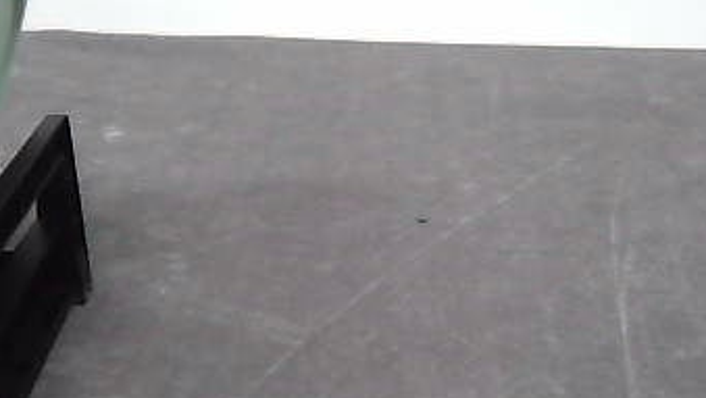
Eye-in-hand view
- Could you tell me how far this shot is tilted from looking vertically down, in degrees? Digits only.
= 63
